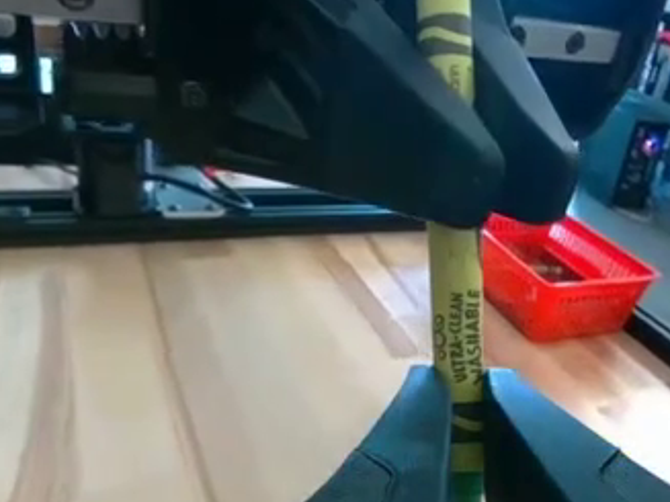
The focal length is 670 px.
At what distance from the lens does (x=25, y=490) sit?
1.069 feet

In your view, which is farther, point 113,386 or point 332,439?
point 113,386

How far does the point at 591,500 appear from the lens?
0.06 metres

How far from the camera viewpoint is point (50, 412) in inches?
14.90

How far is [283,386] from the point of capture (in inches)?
16.52

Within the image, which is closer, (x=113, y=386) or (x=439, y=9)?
(x=439, y=9)

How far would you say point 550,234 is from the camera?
2.001 ft

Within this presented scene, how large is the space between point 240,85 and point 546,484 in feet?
0.33

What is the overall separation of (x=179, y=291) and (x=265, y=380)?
0.418 ft

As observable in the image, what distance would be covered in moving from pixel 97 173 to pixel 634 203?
339.5 cm

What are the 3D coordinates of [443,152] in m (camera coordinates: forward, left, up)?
(0.098, -0.016, 0.014)

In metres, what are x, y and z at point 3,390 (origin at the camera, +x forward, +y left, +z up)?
(0.394, 0.184, -0.079)

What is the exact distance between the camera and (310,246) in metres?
0.61

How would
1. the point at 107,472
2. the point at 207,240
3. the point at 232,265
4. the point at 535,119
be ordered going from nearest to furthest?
the point at 535,119 → the point at 107,472 → the point at 232,265 → the point at 207,240

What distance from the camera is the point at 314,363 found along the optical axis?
0.44 m

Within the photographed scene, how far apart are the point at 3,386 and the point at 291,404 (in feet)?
0.53

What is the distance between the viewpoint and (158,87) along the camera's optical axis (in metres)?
0.13

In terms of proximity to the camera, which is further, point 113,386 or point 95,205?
point 95,205

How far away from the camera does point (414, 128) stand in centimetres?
10.1

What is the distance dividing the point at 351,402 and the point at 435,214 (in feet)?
1.06

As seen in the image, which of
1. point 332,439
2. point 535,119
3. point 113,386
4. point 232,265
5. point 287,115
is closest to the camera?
point 535,119

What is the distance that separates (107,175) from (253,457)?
0.968 ft

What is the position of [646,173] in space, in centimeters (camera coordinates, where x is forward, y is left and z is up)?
(335.9, -162.4, 41.0)
